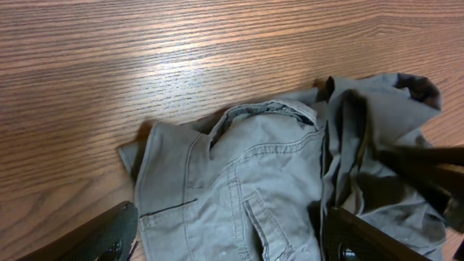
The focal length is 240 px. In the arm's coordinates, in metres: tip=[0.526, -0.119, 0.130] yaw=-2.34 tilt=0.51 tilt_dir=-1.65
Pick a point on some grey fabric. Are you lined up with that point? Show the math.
Grey fabric: pixel (242, 169)
Going straight down, the gripper lands at: (179, 154)
Gap right in the image ~ 0.062 m
Gap up in the image ~ -0.022 m
Image right, in the arm's axes = (cos(yaw), sin(yaw)) = (cos(-2.34), sin(-2.34)) = (-0.696, -0.718)
Image up, in the arm's axes = (-sin(yaw), cos(yaw)) = (0.718, -0.696)
Move = gap right * image right + gap up * image up = 0.062 * (-0.696, -0.718) + (-0.022) * (0.718, -0.696) = (-0.059, -0.029) m
Target = tip + move = (0.526, -0.119) + (-0.059, -0.029) = (0.467, -0.148) m
Length of the move = sqrt((-0.059)**2 + (-0.029)**2) = 0.066 m
Lined up (within 0.02 m)? 0.066 >= 0.02, so no
